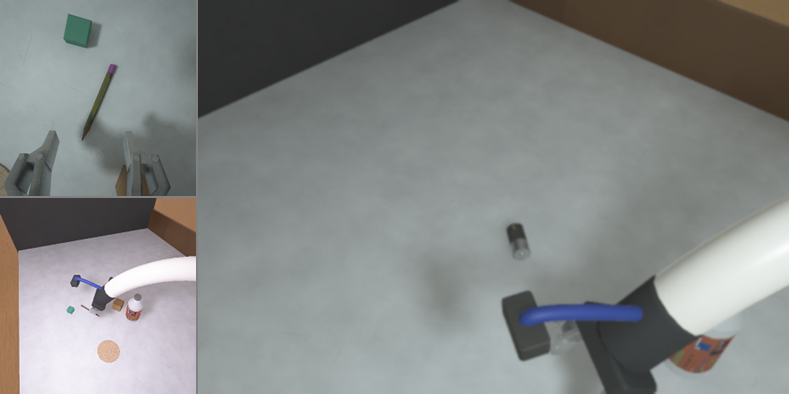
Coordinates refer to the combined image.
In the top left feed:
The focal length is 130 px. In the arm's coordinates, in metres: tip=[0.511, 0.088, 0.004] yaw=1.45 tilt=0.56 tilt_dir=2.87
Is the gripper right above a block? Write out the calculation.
Block: pixel (77, 30)
Spot straight below the gripper: (89, 116)
Offset right in the image ≈ -0.014 m
Offset up in the image ≈ 0.113 m
Image right, in the arm's axes = (cos(yaw), sin(yaw)) = (cos(1.45), sin(1.45)) = (0.121, 0.993)
Image up, in the arm's axes = (-sin(yaw), cos(yaw)) = (-0.993, 0.121)
Move = offset right · image right + offset up · image up = -0.014 · (0.121, 0.993) + 0.113 · (-0.993, 0.121) = (-0.114, 0.000) m
New position = tip + move = (0.511, 0.088) + (-0.114, 0.000) = (0.397, 0.088) m
Distance to move = √((-0.114)² + 0.000²) = 0.114 m
Lined up (within 0.02 m)? 0.114 ≥ 0.02, so no
